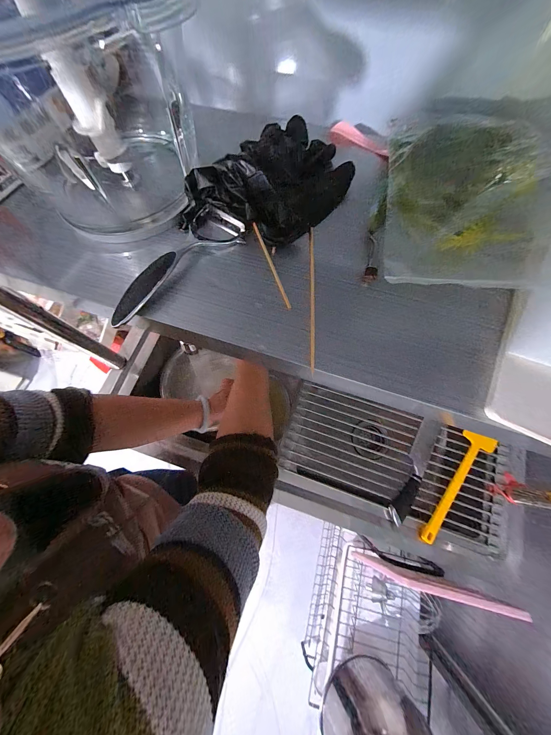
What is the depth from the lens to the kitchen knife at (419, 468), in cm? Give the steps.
Edge pixels: (435, 420), (394, 524)
Physical size across the line of sight ~ 23.9 cm
Apparent size = sqrt((435 - 394)**2 + (524 - 420)**2) = 112 px
Focal length ~ 250 px
Distance = focal length * physical size / apparent size = 250 * 23.9 / 112 = 53.3 cm
